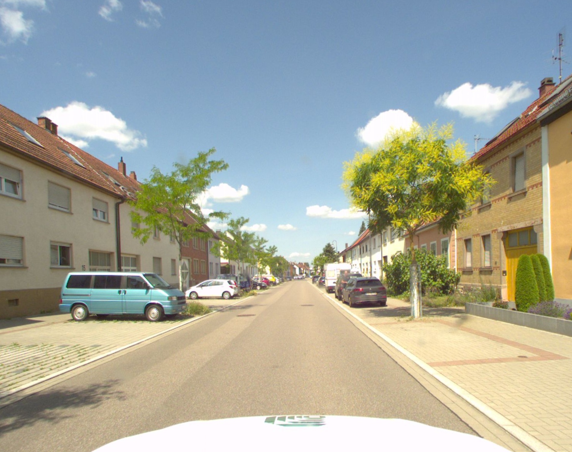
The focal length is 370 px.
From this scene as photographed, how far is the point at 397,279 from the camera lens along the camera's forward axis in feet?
74.2

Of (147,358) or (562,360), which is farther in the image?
(147,358)

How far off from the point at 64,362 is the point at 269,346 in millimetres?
3982

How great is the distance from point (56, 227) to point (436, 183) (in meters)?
17.4

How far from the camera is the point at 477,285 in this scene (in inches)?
725

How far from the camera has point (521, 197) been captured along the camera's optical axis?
14.9 meters

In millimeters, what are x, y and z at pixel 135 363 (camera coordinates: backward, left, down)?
(-6667, 2764, 2503)

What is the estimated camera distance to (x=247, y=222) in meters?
34.0

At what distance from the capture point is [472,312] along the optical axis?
40.3 ft

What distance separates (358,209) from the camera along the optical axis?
38.8ft

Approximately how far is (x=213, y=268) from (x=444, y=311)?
40.0 metres

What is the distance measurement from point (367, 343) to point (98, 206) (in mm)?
20030

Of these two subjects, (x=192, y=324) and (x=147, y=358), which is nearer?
(x=147, y=358)

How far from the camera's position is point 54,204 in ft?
61.9

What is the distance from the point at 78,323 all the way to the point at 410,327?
11.3 meters

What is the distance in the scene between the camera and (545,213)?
1322 cm

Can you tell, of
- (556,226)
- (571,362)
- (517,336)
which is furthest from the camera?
(556,226)

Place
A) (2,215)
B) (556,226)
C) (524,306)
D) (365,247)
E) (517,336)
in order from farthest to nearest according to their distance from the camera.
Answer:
(365,247) → (2,215) → (556,226) → (524,306) → (517,336)

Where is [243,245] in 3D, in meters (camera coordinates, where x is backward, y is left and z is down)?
(-34.29, 3.91, 1.87)

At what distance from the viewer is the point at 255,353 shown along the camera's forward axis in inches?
288

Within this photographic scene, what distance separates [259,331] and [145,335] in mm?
3166

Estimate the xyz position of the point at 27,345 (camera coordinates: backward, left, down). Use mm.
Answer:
(-8553, 6044, 2778)

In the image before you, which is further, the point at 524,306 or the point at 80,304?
the point at 80,304
